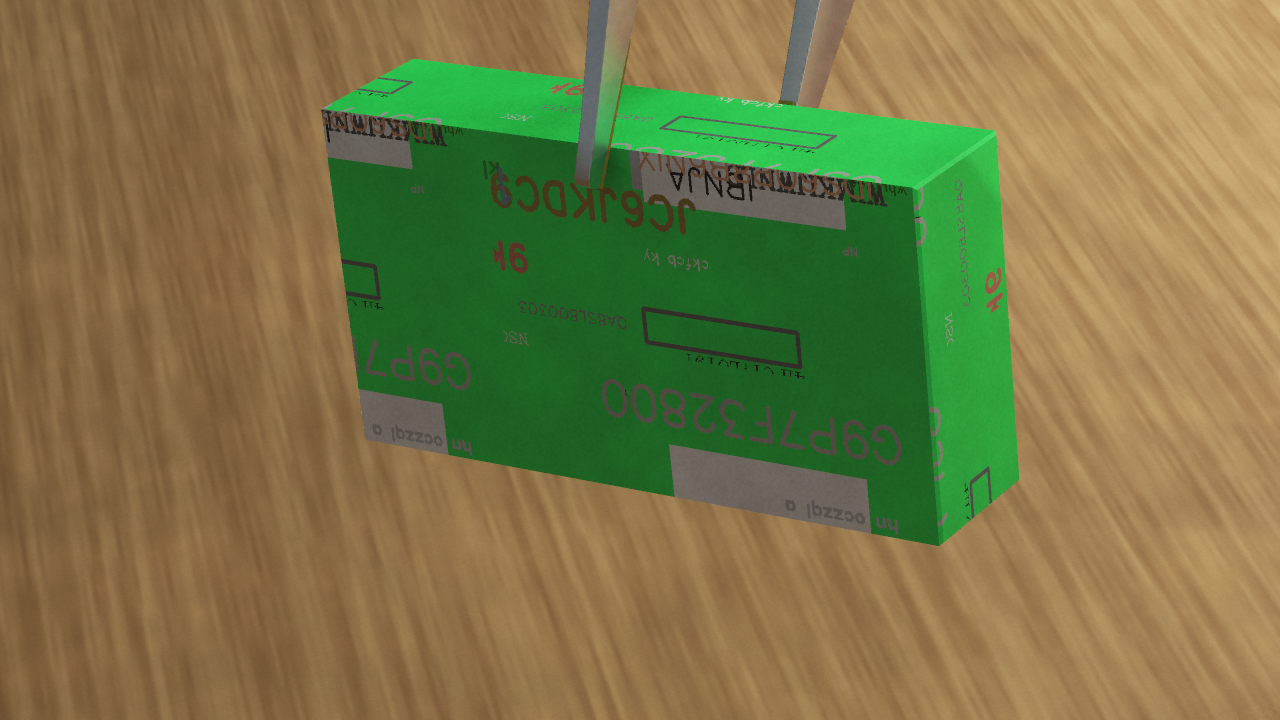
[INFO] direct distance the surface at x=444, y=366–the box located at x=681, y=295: 8 centimetres
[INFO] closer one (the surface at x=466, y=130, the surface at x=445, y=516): the surface at x=466, y=130
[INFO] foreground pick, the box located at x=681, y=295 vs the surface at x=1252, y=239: the box located at x=681, y=295
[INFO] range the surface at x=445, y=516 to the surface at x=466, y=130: 34 centimetres
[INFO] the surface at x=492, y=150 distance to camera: 100 centimetres
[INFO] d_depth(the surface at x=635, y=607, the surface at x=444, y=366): 23 centimetres
